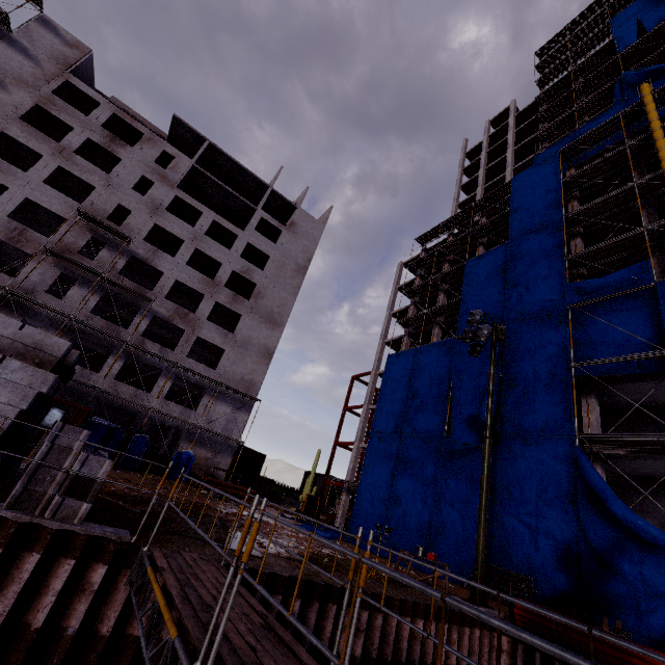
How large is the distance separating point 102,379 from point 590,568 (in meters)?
30.3

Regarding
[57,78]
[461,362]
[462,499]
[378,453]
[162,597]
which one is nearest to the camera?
[162,597]

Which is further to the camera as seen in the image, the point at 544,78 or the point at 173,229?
the point at 544,78

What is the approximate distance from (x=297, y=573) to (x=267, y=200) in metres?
41.1

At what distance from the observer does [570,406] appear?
1752 cm

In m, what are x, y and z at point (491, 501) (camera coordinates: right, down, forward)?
(8.84, 9.36, 18.44)

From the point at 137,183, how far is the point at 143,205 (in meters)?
4.90

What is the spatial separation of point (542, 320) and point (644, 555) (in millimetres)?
12655

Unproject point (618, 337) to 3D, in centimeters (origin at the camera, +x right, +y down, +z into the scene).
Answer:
(1528, 25, 1775)

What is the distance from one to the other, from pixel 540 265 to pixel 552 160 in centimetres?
1103

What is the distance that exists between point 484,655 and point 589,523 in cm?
835

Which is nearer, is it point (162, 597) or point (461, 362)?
point (162, 597)

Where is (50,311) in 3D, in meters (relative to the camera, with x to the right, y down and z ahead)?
(-21.08, -1.59, 24.84)

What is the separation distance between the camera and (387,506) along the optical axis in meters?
24.1

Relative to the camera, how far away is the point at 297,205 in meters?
42.3

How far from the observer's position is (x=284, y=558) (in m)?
9.16

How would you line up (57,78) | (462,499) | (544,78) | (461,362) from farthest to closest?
(544,78)
(57,78)
(461,362)
(462,499)

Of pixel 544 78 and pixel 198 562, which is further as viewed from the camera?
pixel 544 78

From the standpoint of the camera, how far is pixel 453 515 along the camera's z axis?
64.9ft

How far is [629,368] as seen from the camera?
16781mm

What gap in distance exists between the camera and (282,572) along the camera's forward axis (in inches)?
301

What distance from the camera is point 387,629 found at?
8.37 meters

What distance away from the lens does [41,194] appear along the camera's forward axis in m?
26.6
